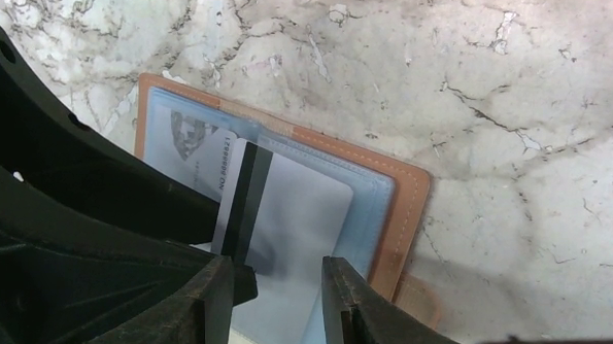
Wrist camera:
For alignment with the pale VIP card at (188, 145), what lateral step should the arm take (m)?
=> left: 0.046
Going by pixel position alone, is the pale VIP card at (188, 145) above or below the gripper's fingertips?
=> above
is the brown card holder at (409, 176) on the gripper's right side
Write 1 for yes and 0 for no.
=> 1
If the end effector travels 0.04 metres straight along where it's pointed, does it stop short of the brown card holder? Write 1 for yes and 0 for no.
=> 0
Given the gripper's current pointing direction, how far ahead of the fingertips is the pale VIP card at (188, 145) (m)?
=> 0.081
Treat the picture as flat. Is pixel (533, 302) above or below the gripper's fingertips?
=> below
